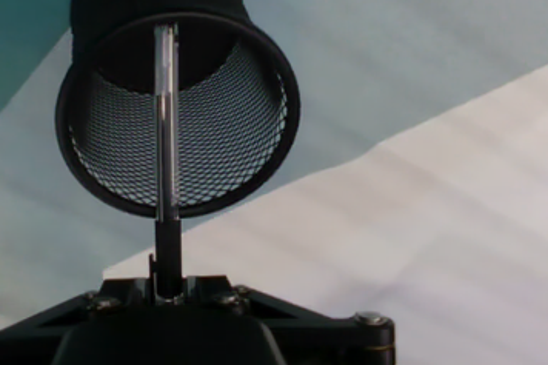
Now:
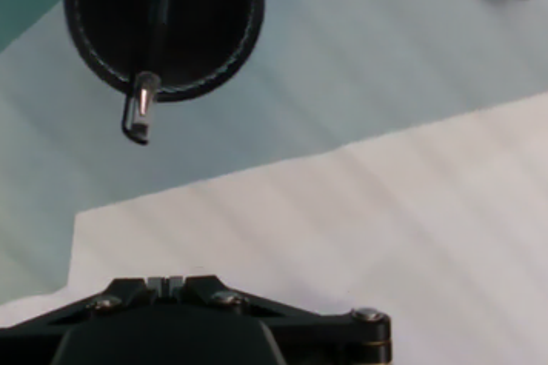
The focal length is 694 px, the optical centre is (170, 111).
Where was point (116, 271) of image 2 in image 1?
hidden
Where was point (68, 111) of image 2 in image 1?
[70, 179]
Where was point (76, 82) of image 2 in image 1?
hidden
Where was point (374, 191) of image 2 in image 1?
[414, 179]
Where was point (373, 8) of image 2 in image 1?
[392, 2]
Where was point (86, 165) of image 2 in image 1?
[103, 224]
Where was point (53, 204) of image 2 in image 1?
[76, 266]
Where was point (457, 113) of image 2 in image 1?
[495, 86]
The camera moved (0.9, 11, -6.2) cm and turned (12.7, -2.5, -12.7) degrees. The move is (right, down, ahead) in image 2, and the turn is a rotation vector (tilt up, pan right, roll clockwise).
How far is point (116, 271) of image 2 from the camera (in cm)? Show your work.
Match in image 1: hidden, so can't triangulate
Depth by eye: about 47.0 cm
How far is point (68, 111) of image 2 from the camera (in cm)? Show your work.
Match in image 1: (70, 179)
Lens distortion: small
Without the rotation = (70, 179) rotated by (-12.7, 2.5, 12.7) degrees = (66, 316)
Parallax in y = 316 - 111 = 205 px
Pixels from centre = 316 - 111 = 205 px
Depth = (focal length * move down - pixels from centre * move ahead) / parallax = (694 * 11 - 205 * (-6.2)) / 205 = (7634 - (-1271)) / 205 = 8905 / 205 = 43.4 cm
